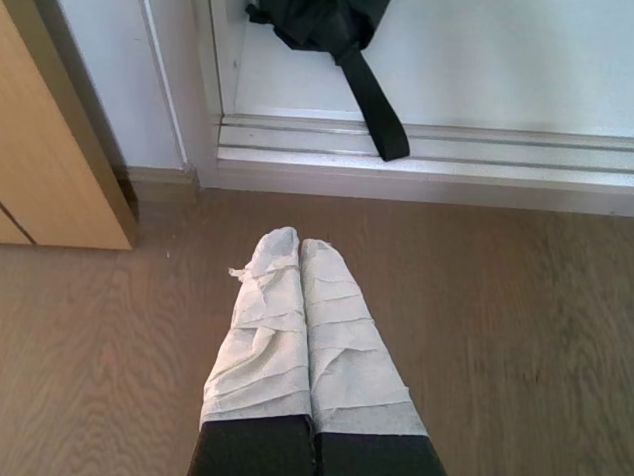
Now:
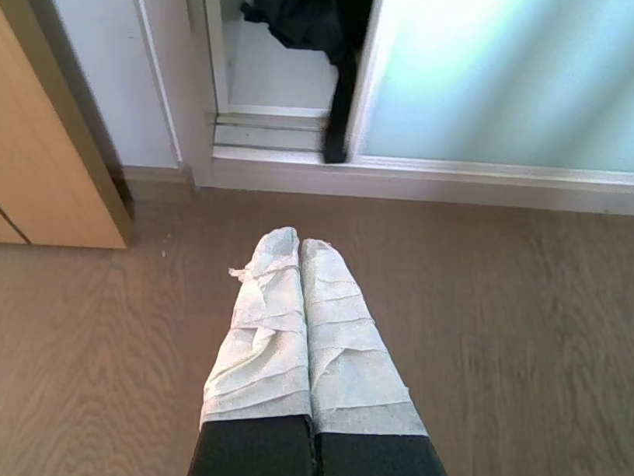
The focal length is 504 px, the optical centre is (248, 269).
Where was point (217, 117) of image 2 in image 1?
[222, 117]
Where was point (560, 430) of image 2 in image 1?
[566, 433]
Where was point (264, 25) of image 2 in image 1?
[269, 26]
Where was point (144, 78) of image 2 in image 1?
[149, 80]
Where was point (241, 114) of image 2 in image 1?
[245, 115]
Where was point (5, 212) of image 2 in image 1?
[10, 213]
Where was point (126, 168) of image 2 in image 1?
[131, 169]
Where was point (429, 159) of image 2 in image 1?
[435, 160]
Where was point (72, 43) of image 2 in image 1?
[78, 45]
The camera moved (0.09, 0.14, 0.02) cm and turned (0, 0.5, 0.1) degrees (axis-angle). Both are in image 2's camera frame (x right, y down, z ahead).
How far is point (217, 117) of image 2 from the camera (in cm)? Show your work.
Match in image 1: (222, 117)
Lens distortion: small
Without the rotation = (222, 117) rotated by (0, -0.5, -0.1) degrees = (217, 117)
Parallax in x = 217 - 217 = 0 px, too small to triangulate
Depth by eye ≈ 84.0 cm
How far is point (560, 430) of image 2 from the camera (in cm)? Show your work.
Match in image 1: (566, 433)
Lens distortion: small
Without the rotation = (566, 433) rotated by (0, -0.5, -0.1) degrees = (560, 432)
Parallax in y = 432 - 430 = 2 px, too small to triangulate
Depth by eye ≈ 68.6 cm
